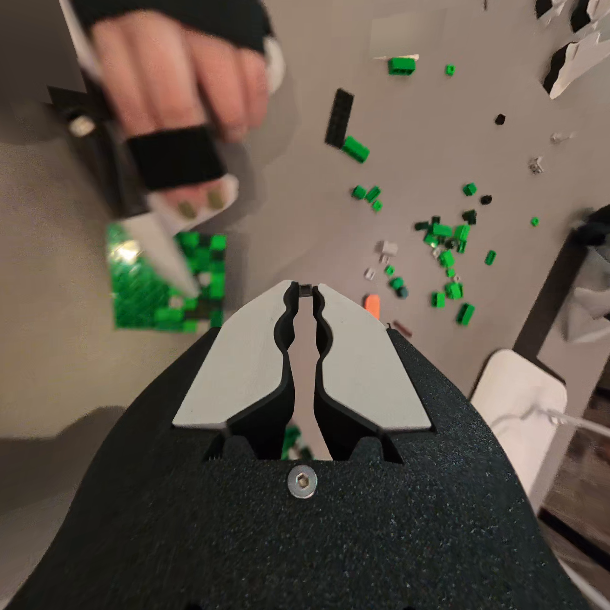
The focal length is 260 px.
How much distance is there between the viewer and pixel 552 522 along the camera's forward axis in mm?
1050

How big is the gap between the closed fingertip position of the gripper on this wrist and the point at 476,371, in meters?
0.278

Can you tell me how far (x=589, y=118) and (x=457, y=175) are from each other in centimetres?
28.2

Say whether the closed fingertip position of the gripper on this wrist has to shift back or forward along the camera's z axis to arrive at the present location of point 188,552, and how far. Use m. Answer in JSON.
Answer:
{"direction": "back", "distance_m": 0.102}

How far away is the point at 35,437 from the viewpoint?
0.602ft

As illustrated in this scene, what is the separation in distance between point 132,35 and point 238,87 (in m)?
0.043

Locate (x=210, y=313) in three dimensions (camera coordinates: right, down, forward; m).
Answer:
(-0.063, 0.005, 0.169)

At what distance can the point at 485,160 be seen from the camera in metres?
0.284

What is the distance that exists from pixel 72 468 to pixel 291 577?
244 mm

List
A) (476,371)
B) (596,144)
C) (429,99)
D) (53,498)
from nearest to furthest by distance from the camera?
(53,498)
(429,99)
(476,371)
(596,144)

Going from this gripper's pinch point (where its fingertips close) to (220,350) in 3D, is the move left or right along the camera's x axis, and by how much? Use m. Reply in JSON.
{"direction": "left", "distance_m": 0.028}

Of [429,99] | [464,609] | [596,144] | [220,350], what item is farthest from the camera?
[596,144]

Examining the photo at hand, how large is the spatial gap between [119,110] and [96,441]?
22.1cm

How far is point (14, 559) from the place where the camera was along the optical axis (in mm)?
185

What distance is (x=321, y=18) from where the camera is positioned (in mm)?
219

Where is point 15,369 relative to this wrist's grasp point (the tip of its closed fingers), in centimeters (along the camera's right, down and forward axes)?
(-20.0, 5.4, 3.4)

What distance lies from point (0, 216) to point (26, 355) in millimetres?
94

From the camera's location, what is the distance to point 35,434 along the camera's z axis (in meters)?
0.183

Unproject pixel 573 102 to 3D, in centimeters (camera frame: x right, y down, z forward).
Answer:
(36.4, -27.4, 34.7)

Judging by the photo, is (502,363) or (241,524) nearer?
(241,524)

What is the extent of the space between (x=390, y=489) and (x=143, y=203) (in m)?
0.144

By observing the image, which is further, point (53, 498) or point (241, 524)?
point (53, 498)

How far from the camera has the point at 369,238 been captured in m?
0.250

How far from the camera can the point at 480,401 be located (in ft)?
1.010

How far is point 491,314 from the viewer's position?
1.006ft

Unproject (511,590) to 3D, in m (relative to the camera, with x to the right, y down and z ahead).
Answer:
(0.031, 0.042, 0.038)

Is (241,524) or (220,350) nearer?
(241,524)
